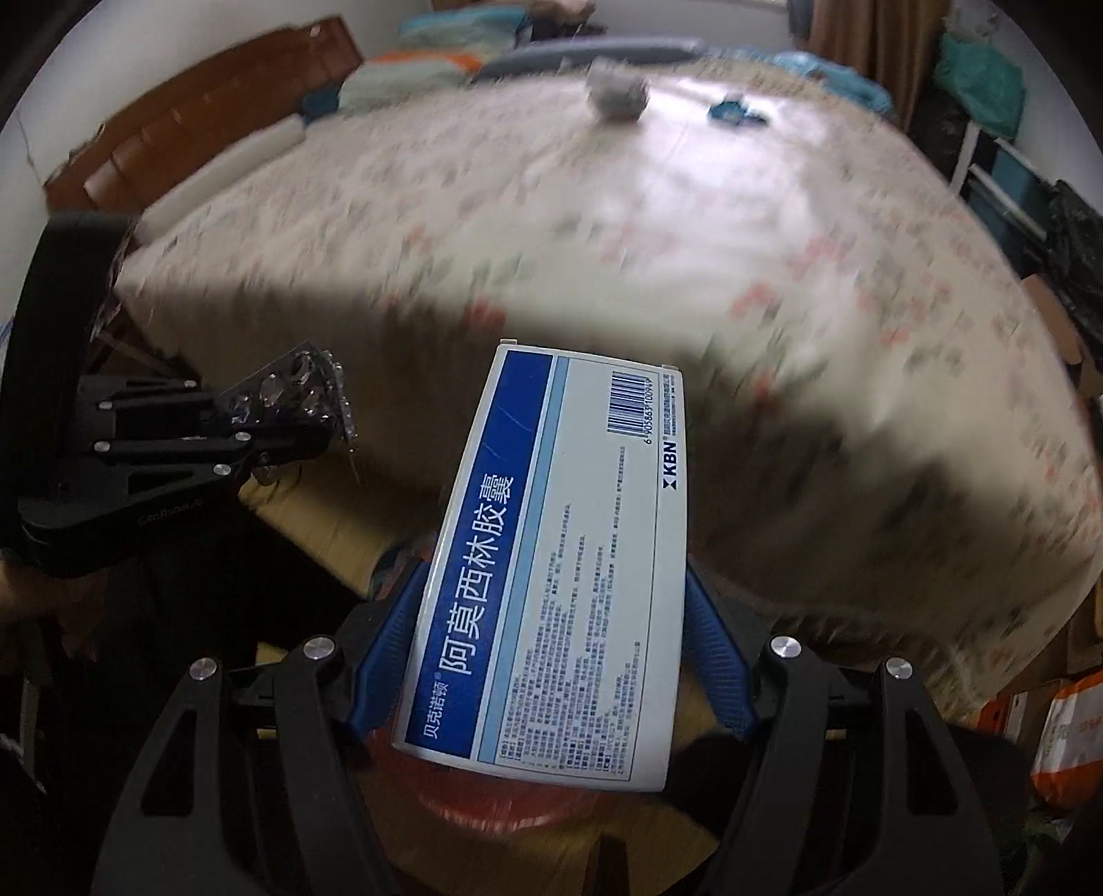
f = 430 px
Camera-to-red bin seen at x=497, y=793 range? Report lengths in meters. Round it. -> 0.32
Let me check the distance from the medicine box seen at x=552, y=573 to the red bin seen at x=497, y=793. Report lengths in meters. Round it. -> 0.38
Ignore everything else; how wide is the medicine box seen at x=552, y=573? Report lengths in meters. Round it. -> 0.06
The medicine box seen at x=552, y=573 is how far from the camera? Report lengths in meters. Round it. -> 0.10
